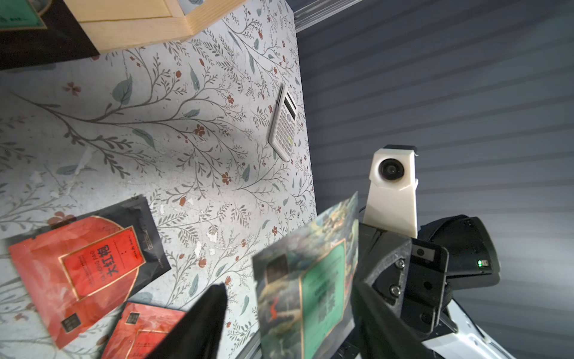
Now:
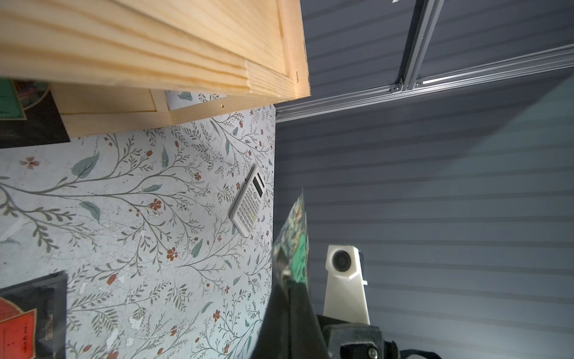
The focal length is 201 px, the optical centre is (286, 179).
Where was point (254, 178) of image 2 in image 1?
[284, 99]
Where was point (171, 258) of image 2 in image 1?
[227, 182]
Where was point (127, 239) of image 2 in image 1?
[184, 165]
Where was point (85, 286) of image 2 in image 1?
[163, 207]
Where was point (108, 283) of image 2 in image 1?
[181, 204]
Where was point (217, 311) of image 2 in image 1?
[274, 227]
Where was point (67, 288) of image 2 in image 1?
[149, 209]
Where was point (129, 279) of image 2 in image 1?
[196, 201]
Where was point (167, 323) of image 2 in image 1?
[237, 237]
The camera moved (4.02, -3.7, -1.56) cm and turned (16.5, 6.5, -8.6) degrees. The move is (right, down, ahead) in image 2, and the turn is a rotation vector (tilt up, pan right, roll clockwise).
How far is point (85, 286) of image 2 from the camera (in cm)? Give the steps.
Same point in image 1: (163, 207)
Lens distortion: small, but non-square pixels can throw off triangulation
Depth ≈ 20.8 cm
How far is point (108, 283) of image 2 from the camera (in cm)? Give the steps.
Same point in image 1: (181, 204)
Lens distortion: small, but non-square pixels can throw off triangulation
Depth ≈ 22.7 cm
